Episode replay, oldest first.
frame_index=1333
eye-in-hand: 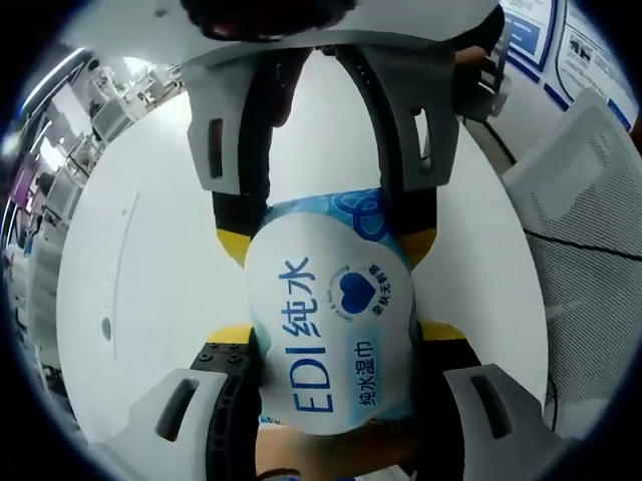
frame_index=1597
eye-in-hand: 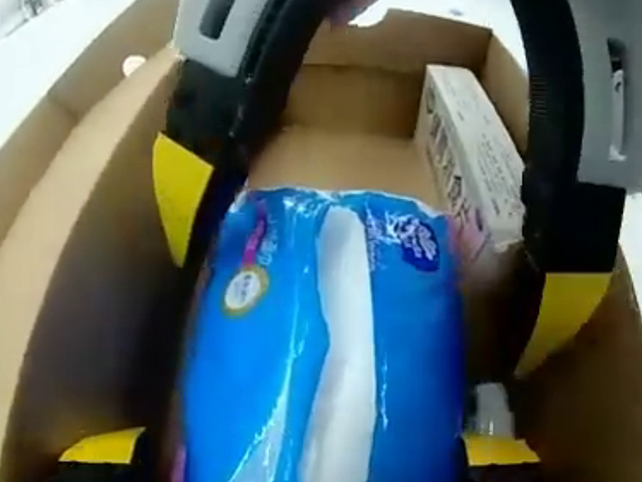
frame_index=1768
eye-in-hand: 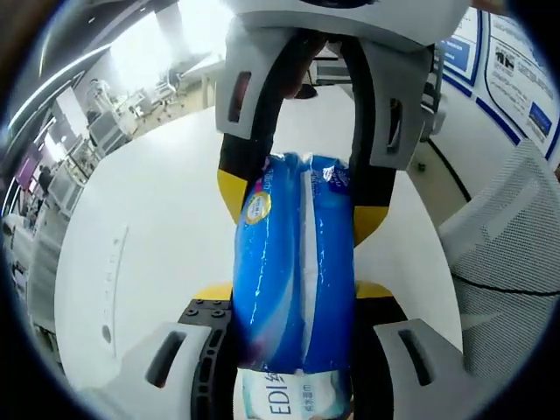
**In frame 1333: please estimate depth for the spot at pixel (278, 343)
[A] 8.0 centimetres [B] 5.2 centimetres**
[A]

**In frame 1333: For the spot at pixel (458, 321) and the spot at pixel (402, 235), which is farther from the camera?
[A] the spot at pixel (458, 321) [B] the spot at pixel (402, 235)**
[A]

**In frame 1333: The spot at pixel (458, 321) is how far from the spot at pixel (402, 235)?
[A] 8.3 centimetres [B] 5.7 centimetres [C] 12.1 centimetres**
[C]

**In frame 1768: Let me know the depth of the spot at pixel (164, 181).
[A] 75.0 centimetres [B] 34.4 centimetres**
[B]

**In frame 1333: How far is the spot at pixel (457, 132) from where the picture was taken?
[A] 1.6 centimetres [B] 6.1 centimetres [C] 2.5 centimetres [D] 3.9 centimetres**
[B]

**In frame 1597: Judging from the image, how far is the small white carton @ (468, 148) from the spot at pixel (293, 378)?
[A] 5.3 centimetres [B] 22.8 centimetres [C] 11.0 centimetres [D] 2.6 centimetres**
[C]

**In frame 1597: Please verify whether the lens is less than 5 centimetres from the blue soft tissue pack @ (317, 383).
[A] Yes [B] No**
[B]

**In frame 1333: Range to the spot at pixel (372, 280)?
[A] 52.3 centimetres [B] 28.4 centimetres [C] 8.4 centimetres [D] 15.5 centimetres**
[C]

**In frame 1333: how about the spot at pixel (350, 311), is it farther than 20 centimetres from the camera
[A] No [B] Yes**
[A]

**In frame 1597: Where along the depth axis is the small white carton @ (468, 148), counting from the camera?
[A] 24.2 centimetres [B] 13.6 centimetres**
[B]

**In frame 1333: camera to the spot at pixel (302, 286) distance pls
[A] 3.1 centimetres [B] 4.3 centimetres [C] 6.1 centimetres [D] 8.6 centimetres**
[D]

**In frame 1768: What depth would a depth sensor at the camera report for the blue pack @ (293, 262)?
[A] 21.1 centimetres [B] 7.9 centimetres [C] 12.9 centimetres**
[B]

